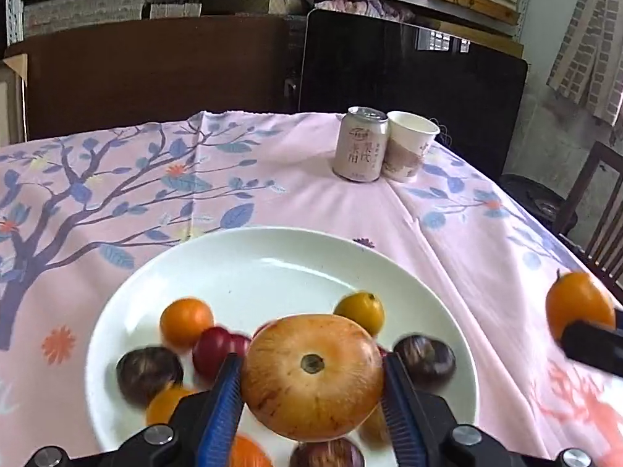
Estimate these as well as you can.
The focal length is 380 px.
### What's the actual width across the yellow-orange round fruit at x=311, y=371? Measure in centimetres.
4.2 cm

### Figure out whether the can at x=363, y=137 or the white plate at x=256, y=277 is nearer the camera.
The white plate

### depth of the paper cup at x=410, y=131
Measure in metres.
0.454 m

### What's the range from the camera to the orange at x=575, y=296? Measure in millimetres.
136 mm

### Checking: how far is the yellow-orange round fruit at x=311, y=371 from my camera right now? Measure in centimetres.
10.6 cm

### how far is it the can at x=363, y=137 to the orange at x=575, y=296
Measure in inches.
14.4 in

